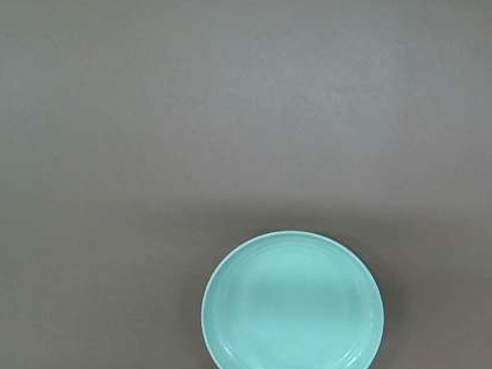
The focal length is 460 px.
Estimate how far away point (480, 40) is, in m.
0.467
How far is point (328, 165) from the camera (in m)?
0.490
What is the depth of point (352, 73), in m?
0.475
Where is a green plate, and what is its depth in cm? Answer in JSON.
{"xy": [293, 302], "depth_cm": 51.0}
